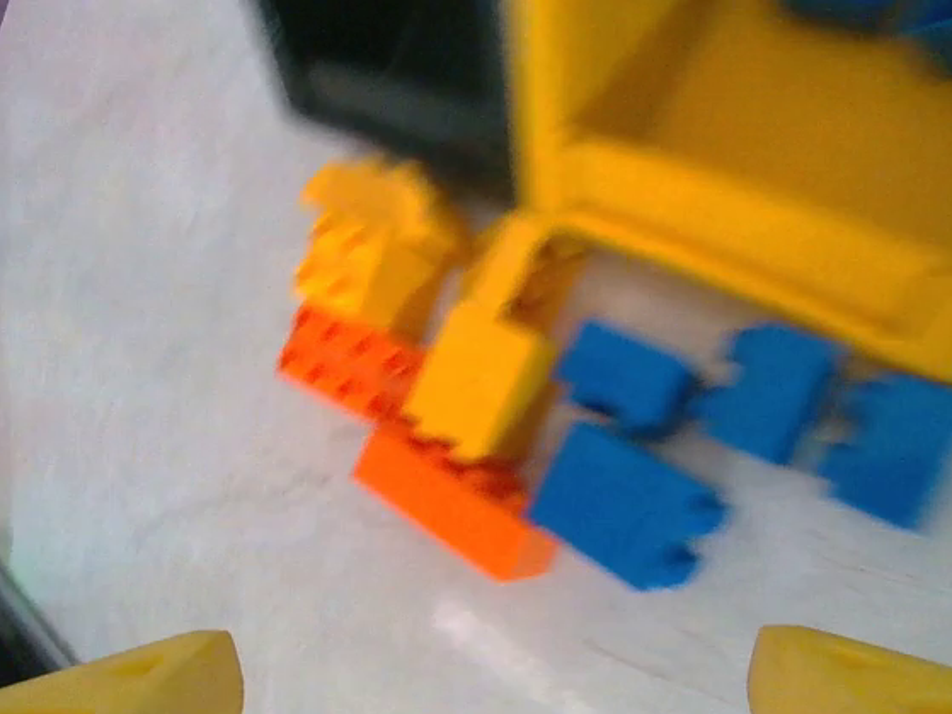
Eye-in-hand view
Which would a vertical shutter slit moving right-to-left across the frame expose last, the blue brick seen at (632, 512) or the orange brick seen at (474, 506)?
the orange brick
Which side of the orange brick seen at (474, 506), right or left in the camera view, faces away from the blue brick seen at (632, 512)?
left
